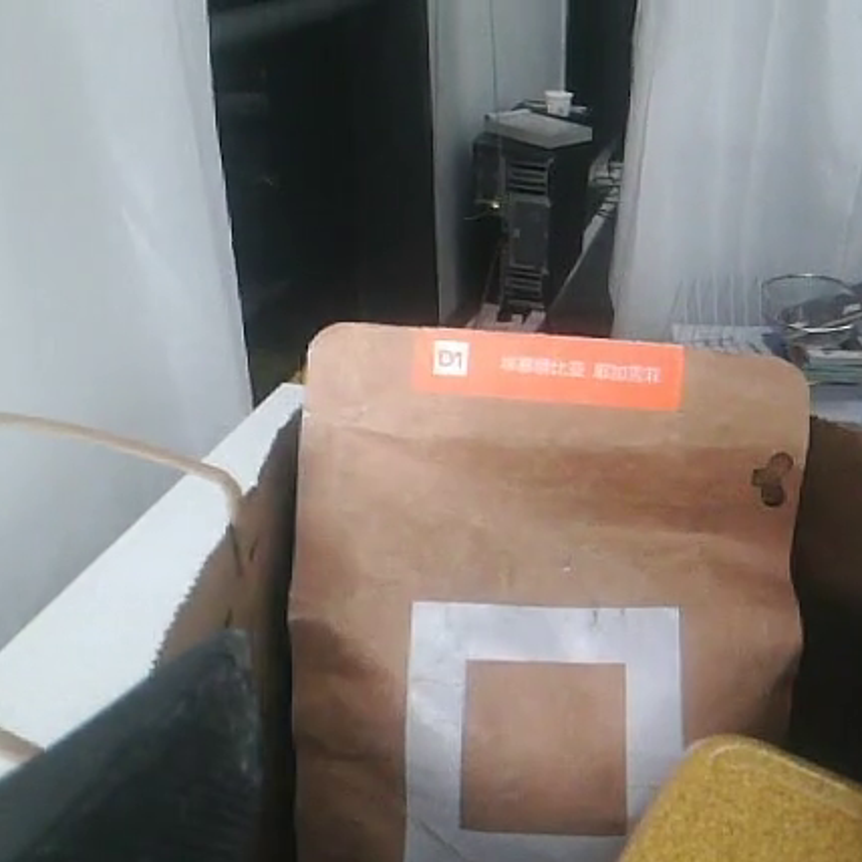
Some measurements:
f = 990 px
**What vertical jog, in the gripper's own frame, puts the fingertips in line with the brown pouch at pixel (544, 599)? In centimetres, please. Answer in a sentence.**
For the arm to point straight at the brown pouch at pixel (544, 599), its up/down shift in the gripper's own frame is 4 cm down.

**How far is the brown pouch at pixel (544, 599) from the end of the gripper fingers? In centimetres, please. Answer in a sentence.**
The gap between the jaw tips and the brown pouch at pixel (544, 599) is about 11 cm.

